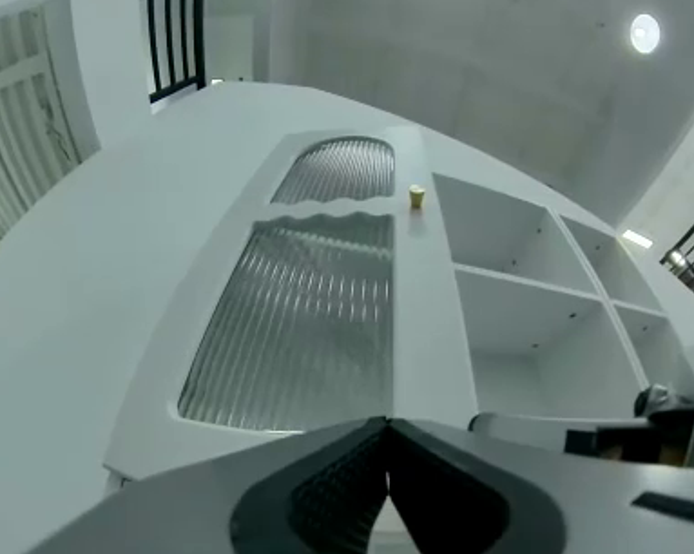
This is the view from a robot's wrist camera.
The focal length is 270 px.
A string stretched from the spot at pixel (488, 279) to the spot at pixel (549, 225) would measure 15.2 inches.
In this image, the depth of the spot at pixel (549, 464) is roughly 2.3 inches.
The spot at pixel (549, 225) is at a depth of 23.3 inches.
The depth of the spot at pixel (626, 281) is 21.7 inches.
